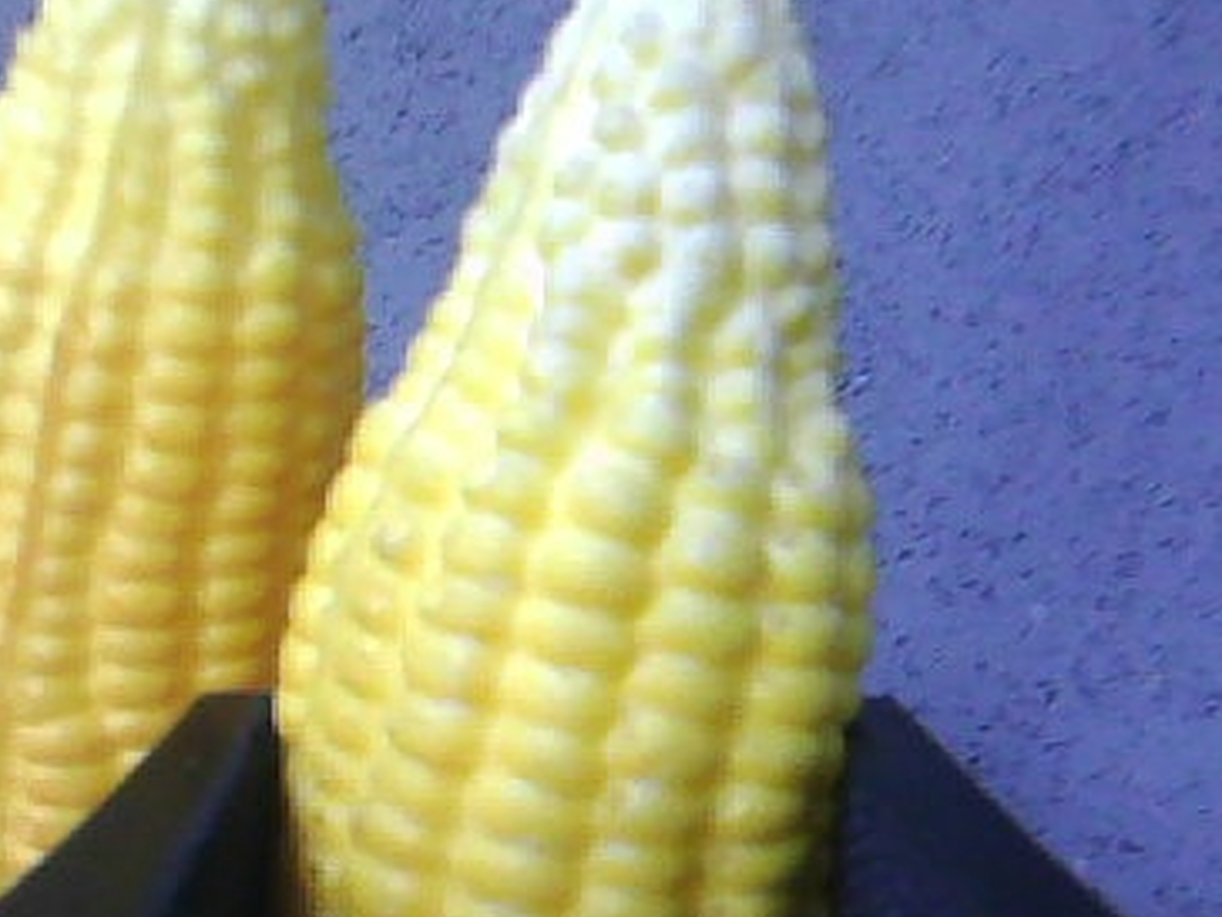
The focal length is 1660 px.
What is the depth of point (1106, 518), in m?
0.338
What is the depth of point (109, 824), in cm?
9.5
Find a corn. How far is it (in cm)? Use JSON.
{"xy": [579, 623], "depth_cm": 8.9}
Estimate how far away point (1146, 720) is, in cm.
31.1
